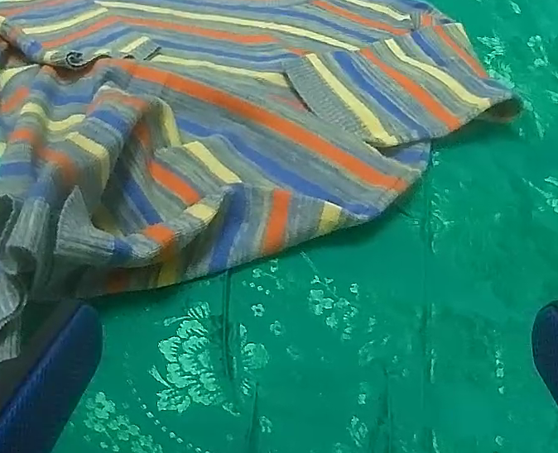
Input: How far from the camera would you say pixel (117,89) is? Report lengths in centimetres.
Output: 30.6 centimeters
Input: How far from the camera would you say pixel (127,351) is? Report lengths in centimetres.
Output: 23.6 centimeters
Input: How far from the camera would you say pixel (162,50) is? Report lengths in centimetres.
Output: 37.5 centimeters
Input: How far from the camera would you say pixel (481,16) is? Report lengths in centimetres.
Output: 44.7 centimeters
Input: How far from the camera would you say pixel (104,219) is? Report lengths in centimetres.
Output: 26.1 centimeters
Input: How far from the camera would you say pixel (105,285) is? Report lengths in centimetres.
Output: 25.1 centimeters
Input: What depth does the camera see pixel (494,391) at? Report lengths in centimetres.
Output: 23.2 centimeters
